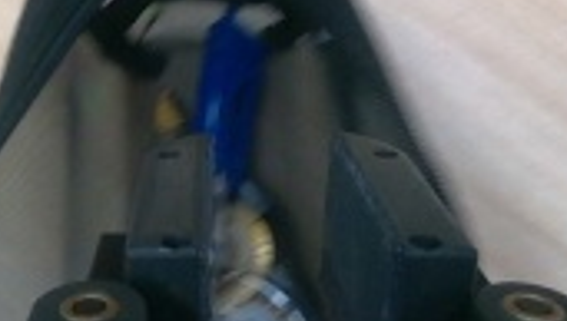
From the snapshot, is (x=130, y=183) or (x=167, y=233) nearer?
(x=167, y=233)

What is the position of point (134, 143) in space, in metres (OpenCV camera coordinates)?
(-0.045, -0.005, 0.210)

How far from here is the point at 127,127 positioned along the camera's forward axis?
0.695ft

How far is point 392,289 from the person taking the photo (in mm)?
78

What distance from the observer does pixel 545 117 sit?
211 millimetres

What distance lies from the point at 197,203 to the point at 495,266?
0.425ft

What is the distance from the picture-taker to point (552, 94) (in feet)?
0.70

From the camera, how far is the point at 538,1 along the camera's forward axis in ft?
0.74

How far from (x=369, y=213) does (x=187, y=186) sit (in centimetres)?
2.3

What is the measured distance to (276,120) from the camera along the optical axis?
0.21 metres

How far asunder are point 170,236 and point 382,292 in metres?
0.02

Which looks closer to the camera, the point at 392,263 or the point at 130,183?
the point at 392,263

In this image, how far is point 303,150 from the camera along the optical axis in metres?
0.21

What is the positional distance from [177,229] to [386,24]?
0.511ft

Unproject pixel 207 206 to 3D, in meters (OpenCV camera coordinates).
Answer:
(-0.009, 0.006, 0.087)

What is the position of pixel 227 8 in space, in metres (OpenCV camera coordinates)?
(-0.016, -0.043, 0.203)

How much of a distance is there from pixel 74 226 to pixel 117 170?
21 mm

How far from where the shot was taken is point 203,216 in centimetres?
8.5

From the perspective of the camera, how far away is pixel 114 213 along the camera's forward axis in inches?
7.96

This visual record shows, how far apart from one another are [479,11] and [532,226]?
6.7cm
